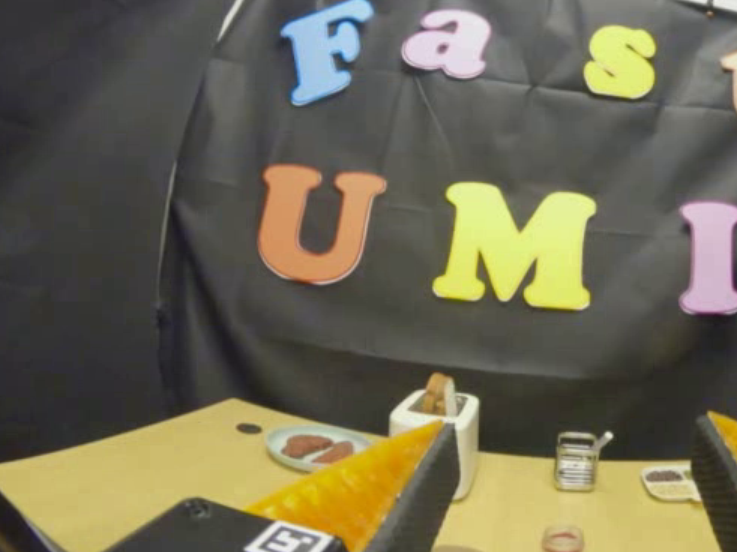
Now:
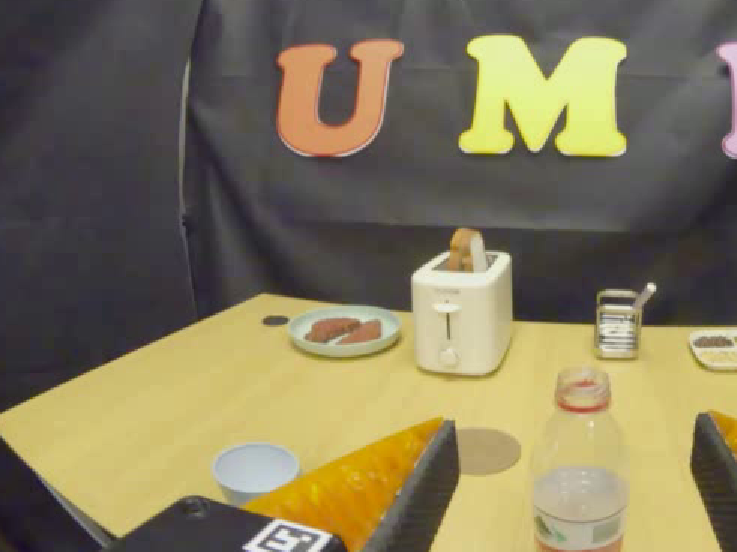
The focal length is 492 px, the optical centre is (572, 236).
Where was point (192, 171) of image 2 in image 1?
[171, 269]
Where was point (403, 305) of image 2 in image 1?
[376, 431]
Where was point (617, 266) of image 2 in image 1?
[577, 408]
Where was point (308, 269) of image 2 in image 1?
[281, 387]
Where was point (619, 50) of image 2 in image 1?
[589, 206]
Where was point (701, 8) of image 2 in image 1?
[669, 163]
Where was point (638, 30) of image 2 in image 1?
[608, 186]
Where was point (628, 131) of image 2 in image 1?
[592, 286]
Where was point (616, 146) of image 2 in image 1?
[580, 300]
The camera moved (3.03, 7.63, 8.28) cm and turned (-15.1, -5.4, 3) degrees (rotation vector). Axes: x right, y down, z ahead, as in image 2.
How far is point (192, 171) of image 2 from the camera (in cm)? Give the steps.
Same point in image 1: (171, 269)
Lens distortion: too large to triangulate
Estimated depth ~ 101.3 cm
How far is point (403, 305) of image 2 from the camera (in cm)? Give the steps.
Same point in image 1: (376, 431)
Lens distortion: too large to triangulate
Estimated depth ~ 99.8 cm
